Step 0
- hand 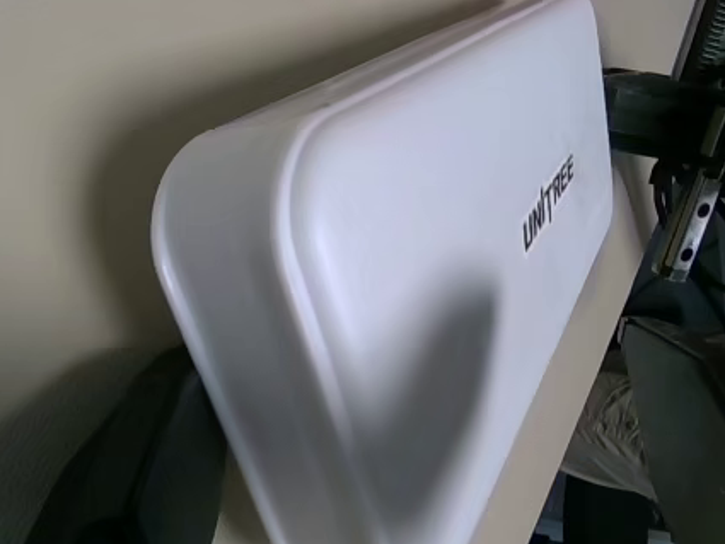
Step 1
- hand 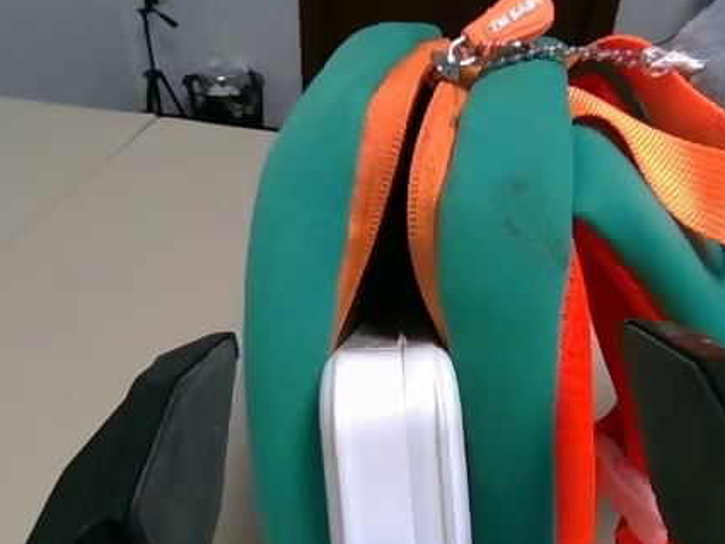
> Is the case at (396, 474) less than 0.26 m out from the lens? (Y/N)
Y
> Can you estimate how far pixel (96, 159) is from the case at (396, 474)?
0.629 m
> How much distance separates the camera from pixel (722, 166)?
0.151 m
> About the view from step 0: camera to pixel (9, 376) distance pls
0.105 m
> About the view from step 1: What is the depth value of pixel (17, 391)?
0.412 m
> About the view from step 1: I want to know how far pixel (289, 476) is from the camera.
0.150 m
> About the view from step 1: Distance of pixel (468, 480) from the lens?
0.144 m
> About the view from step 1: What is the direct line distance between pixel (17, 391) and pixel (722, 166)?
0.404 m
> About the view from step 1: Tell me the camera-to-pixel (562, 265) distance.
0.136 m
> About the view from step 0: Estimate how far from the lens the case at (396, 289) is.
0.108 m
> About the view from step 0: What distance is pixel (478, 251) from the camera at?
0.141 m
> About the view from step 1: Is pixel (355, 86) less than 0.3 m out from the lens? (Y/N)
Y
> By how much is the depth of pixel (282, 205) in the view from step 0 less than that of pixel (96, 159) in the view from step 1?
0.589 m
